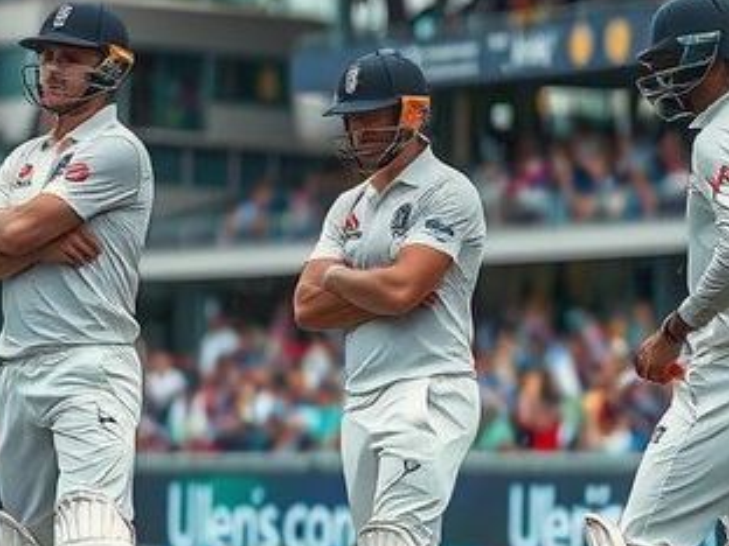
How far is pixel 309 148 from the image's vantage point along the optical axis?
57.4 meters

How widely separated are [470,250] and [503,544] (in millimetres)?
23969

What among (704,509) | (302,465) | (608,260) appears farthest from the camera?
(608,260)

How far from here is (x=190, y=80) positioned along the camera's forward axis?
55478 millimetres

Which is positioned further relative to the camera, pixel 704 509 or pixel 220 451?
pixel 220 451

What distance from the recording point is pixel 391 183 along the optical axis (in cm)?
1086

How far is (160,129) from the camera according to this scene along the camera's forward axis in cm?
5520

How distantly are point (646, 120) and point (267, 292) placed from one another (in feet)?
21.9

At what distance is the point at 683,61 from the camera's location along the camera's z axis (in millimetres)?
10217

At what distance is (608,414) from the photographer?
3724 cm

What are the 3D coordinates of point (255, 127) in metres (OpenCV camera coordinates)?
(-1.94, -2.61, 56.70)

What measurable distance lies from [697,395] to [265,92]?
47.2m

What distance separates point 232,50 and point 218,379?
13.5 m

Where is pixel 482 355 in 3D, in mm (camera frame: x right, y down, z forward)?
(1605, 1132, 43658)

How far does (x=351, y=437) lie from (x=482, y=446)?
2696 cm

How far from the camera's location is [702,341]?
1016cm

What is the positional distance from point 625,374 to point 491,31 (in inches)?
451

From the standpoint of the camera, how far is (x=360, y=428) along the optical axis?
1067 centimetres

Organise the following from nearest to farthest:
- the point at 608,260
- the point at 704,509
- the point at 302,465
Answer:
the point at 704,509 → the point at 302,465 → the point at 608,260

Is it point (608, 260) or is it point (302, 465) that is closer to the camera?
point (302, 465)

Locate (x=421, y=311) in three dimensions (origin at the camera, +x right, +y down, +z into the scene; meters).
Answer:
(0.19, 0.13, 10.72)

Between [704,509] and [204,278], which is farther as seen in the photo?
[204,278]

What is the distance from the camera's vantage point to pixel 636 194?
45325 millimetres
